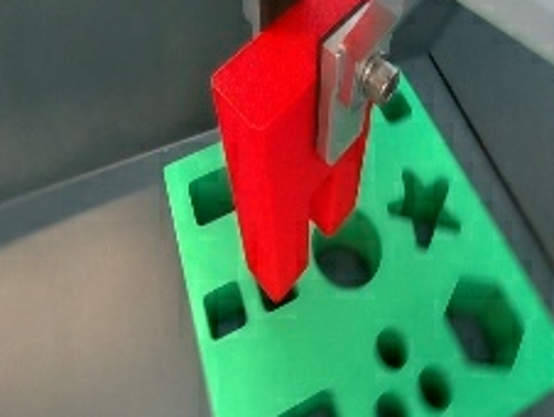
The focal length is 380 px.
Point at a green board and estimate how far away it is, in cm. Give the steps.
Pixel: (410, 332)
Endpoints: (201, 354), (511, 252)
Size in the image = √((511 - 201)² + (354 - 252)²) = 326 px
Real size ≈ 23.1 cm
Distance = focal length · real size / size in the image = 380 · 23.1 / 326 = 26.9 cm
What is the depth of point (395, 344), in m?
0.268
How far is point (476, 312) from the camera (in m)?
0.306
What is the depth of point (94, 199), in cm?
36.7
